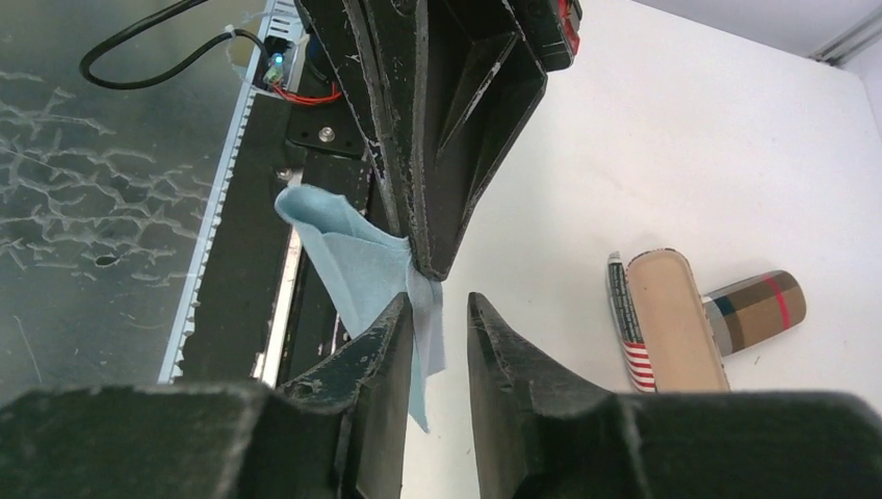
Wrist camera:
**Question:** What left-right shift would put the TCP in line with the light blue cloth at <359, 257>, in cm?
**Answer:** 2.5 centimeters to the left

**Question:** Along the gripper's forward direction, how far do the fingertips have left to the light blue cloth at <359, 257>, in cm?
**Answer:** Roughly 0.5 centimeters

